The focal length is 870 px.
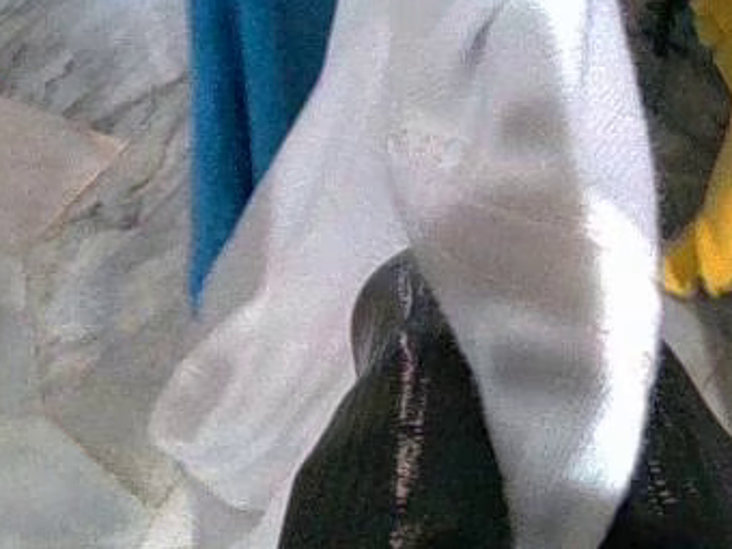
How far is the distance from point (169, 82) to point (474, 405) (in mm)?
1177

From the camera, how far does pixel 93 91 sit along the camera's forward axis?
116.6 centimetres

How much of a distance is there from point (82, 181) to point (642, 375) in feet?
3.53

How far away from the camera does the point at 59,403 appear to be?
2.941 feet

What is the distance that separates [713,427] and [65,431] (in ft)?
2.92

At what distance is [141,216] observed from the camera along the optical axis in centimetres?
103.5

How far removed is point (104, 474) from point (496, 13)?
0.85 metres

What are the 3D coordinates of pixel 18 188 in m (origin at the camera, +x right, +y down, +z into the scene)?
(-0.409, -0.102, 1.061)

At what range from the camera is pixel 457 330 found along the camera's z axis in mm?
65

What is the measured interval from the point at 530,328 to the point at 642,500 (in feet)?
0.04

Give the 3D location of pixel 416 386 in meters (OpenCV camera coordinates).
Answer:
(0.004, 0.008, 0.063)

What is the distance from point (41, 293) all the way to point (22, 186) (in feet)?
0.55

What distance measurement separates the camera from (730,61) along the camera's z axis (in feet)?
2.26

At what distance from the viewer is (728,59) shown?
688mm

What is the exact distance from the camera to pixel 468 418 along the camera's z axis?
0.06 metres

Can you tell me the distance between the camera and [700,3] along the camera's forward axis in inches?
27.90

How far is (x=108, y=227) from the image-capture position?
3.361 ft

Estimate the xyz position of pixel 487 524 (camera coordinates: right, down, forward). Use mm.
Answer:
(8, 17, 58)
